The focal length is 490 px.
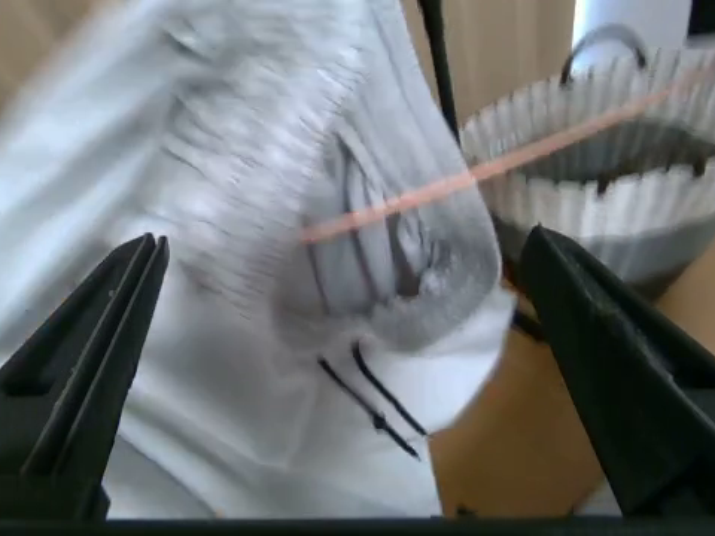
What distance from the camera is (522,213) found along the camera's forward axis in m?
0.878

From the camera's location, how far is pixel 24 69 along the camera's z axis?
0.556 meters

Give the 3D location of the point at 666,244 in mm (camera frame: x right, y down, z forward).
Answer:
(539, -41, 904)

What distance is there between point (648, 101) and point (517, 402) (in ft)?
2.207

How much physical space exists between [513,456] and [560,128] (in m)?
0.685

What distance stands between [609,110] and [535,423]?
66.4 cm

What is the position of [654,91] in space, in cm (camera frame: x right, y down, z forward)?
(57.4, -34.4, 99.7)

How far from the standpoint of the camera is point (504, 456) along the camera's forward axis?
1.057 metres

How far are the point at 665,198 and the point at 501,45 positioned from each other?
0.586 meters

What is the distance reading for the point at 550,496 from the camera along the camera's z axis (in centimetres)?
99.3

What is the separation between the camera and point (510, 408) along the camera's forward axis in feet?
3.639

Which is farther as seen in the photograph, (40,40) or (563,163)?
(563,163)

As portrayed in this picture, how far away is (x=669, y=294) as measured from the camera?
3.780 feet

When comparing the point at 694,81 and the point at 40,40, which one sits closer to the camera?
the point at 40,40

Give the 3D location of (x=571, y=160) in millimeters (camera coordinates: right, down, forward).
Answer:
(460, -236, 1102)

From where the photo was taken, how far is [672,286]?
115.7 cm

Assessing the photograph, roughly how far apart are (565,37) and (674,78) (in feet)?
1.530

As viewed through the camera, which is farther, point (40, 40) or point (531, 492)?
point (531, 492)

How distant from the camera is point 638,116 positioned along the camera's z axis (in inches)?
40.98

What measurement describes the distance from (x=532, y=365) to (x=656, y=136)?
547 millimetres

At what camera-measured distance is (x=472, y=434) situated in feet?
3.601
